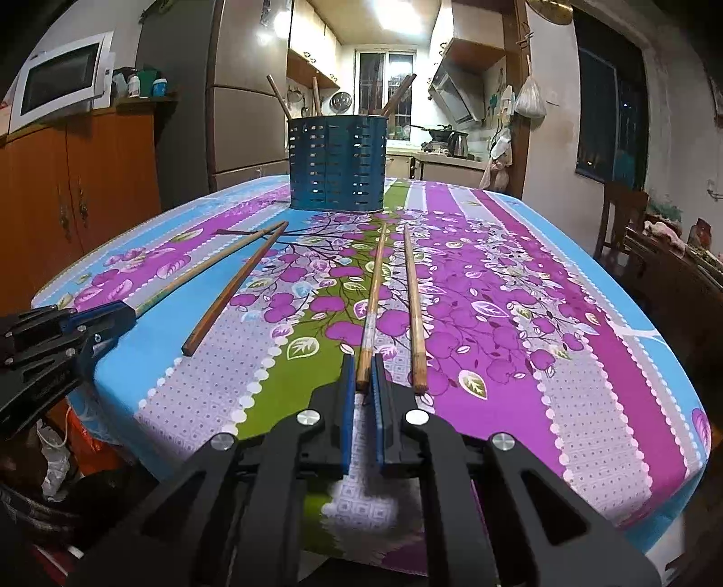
**Let me know the depth of the spot at x=479, y=121. Spell it out.**
One hundred eighty-four centimetres.

**Say the depth of the chopstick near x=374, y=294. Spell it out.**
Nineteen centimetres.

**is the spot at x=200, y=267 nearer to camera compared to the spot at x=560, y=409
(Y/N)**
N.

**What is the depth value of the spot at x=135, y=370? Spell it out.**
Twelve centimetres.

**I'm trying to tell which is farther from the camera, the spot at x=264, y=300 or the spot at x=411, y=149.**
The spot at x=411, y=149.

**If I'm looking through this camera, how far away is the spot at x=185, y=342? Spell it out.**
Fourteen centimetres.

**What is the distance between the chopstick near x=374, y=294 and the spot at x=560, y=409, measured point to point? Spell it out.**
Fourteen centimetres.

